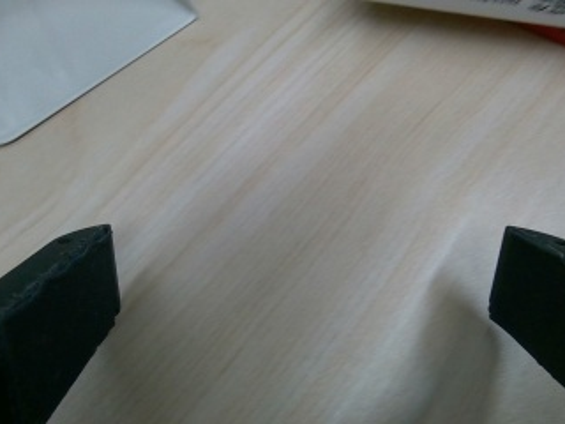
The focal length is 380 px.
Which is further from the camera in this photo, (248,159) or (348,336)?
(248,159)

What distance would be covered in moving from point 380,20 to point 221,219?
0.100m

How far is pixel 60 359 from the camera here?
0.061 m

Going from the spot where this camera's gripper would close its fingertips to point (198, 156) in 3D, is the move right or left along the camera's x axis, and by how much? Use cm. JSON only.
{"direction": "left", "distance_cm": 3.2}

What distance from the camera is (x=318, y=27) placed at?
143 millimetres

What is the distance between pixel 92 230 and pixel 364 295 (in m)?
0.067

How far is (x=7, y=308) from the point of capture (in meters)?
0.051

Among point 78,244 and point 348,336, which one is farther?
point 348,336

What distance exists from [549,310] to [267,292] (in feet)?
0.199

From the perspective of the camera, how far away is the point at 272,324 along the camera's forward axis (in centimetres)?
9.7

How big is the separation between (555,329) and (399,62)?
0.327 feet

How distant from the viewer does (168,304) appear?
9.7 centimetres

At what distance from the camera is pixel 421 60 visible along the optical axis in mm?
138

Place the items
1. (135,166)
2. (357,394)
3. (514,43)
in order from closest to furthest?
(357,394) < (135,166) < (514,43)

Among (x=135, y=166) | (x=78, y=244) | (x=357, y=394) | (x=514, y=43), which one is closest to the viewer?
(x=78, y=244)

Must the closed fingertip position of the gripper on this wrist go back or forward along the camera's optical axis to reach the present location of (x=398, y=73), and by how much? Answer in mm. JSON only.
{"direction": "forward", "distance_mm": 21}

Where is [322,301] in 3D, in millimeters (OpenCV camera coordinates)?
(10, 23, 100)

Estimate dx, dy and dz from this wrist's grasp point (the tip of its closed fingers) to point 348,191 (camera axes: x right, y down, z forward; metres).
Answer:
(0.014, -0.013, 0.000)

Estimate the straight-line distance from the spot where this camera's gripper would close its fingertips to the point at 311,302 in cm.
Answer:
2.2

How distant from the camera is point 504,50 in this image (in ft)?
0.468

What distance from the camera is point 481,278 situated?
0.344ft

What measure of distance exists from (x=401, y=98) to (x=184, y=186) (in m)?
0.078

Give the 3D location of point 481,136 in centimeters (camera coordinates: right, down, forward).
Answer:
(6.4, -2.4, 12.5)

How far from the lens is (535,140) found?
0.125 m

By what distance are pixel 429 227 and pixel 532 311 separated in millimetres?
38

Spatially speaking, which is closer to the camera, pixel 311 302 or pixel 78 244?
pixel 78 244

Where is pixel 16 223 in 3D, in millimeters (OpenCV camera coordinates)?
(-74, 3, 104)
